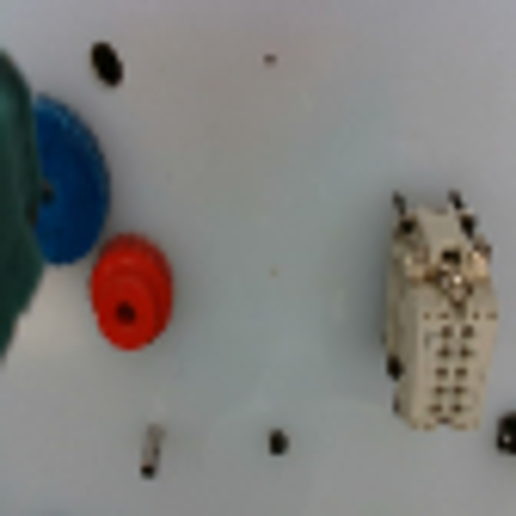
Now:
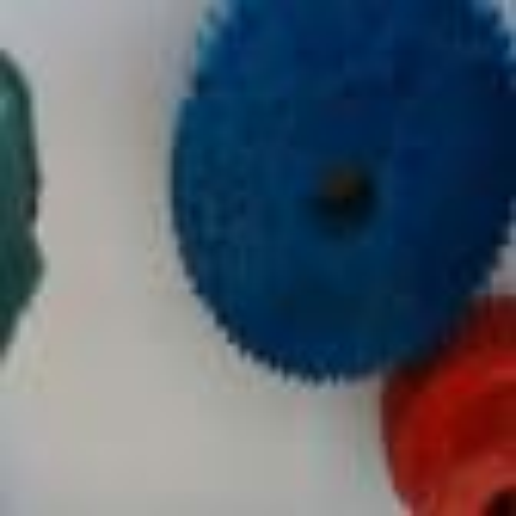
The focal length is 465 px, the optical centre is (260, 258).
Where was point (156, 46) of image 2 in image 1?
out of view
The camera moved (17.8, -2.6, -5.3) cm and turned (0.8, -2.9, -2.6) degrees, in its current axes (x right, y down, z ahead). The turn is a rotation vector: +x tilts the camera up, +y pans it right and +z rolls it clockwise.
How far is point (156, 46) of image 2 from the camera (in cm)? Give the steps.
In image 1: out of view, so can't triangulate
Estimated depth ≈ 23.2 cm
